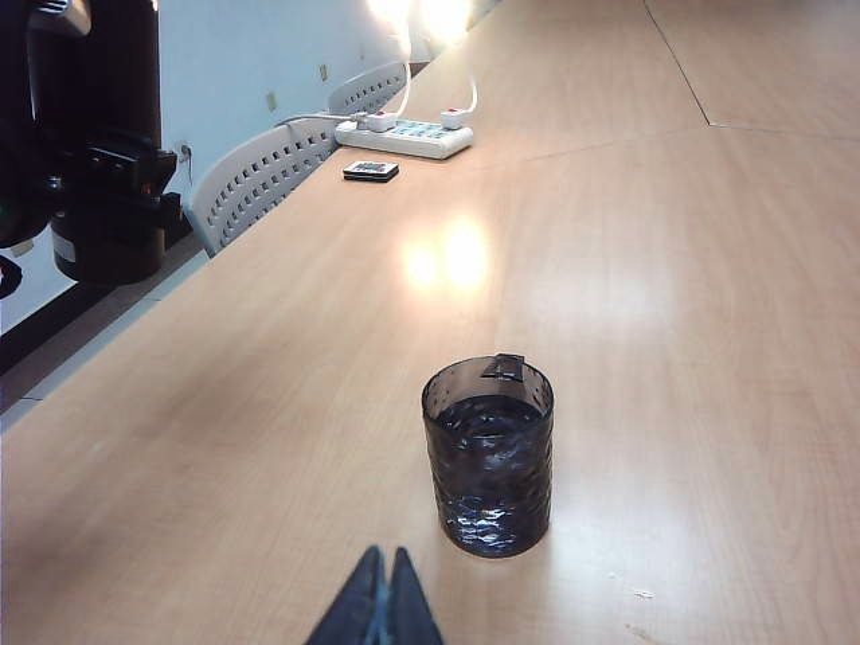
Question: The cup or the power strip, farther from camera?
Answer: The power strip

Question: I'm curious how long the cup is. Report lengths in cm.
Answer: ~12.3 cm

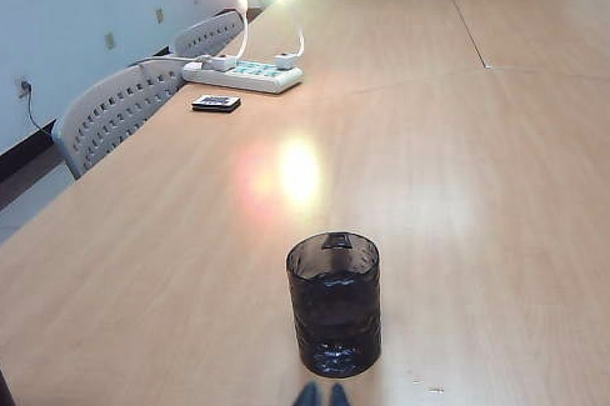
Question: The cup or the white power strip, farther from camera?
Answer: The white power strip

